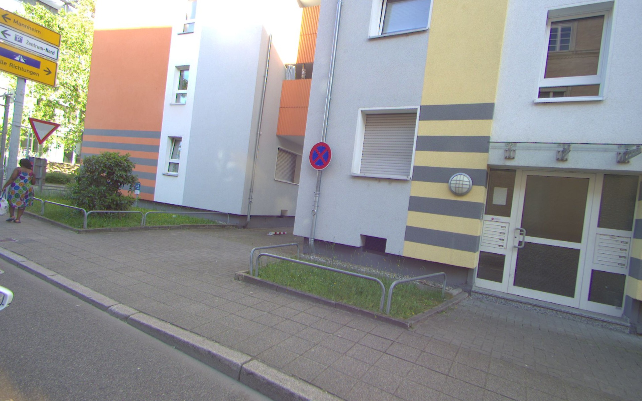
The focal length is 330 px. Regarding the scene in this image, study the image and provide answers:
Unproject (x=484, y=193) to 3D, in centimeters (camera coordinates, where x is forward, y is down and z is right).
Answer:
(569, -27, 280)

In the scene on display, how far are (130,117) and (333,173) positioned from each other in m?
11.9

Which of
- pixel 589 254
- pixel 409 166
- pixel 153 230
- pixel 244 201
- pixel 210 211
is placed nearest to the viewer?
pixel 589 254

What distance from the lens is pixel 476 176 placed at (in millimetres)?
5719

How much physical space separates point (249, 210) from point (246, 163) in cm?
163

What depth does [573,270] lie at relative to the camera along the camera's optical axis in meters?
5.41

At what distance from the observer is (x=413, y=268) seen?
636cm

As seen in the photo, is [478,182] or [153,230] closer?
[478,182]

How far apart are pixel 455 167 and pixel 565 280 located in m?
2.48

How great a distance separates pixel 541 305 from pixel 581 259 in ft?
3.18

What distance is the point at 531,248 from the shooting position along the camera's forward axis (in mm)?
5644

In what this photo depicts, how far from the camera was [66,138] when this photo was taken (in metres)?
33.0

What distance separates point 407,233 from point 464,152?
5.72ft

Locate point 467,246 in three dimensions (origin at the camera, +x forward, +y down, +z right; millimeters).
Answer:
(5729, 610, 2528)

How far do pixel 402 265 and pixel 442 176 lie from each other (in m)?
1.77

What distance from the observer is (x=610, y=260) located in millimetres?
5142

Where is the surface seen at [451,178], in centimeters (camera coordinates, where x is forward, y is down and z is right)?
(587, -52, 230)

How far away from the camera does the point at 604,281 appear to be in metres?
5.20

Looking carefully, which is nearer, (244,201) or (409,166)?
(409,166)

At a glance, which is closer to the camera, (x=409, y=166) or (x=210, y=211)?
(x=409, y=166)

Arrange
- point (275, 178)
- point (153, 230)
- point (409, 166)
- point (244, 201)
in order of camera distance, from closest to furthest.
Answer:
point (409, 166) → point (153, 230) → point (244, 201) → point (275, 178)

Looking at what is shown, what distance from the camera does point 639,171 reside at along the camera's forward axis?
472 cm

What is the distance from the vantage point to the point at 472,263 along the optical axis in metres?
5.71
